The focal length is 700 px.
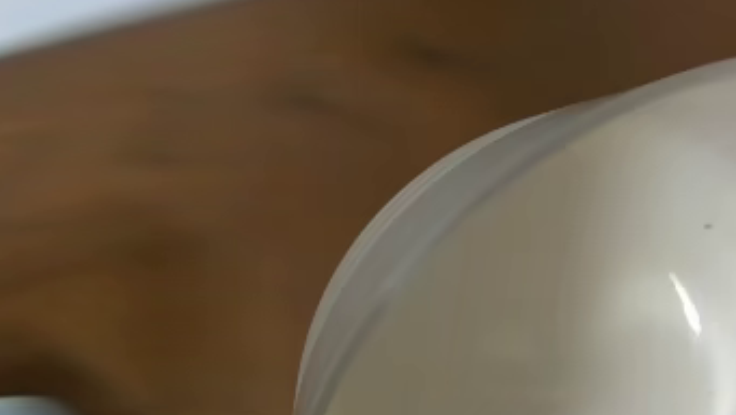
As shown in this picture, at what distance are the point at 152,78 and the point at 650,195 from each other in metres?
0.346

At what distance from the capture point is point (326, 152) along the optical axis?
40.8 centimetres

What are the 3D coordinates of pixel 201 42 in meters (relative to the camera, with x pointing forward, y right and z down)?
(0.430, -0.104, -0.103)

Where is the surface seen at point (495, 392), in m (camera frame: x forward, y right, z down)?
(0.144, 0.025, 0.037)

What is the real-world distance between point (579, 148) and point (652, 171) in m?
0.016

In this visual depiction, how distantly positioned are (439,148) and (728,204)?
0.261m

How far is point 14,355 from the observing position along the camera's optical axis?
38.1 centimetres

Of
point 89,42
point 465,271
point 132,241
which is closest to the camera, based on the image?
point 465,271

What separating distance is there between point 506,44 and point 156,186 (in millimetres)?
221

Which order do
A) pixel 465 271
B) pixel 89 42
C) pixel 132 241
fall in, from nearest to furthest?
pixel 465 271 → pixel 132 241 → pixel 89 42

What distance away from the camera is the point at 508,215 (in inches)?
5.54

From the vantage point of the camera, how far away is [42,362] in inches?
14.95

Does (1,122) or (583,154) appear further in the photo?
(1,122)

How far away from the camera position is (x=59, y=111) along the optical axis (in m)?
0.423

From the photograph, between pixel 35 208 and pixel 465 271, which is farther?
pixel 35 208

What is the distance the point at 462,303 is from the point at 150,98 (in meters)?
0.333

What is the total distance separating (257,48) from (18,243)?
0.615ft

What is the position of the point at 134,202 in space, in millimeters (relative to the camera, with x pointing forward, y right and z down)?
(404, -139, -3)

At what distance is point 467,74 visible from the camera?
16.42 inches

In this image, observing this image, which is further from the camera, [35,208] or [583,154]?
[35,208]

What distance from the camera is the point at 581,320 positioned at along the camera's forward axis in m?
0.148

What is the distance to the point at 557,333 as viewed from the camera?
147mm

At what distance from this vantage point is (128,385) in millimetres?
375
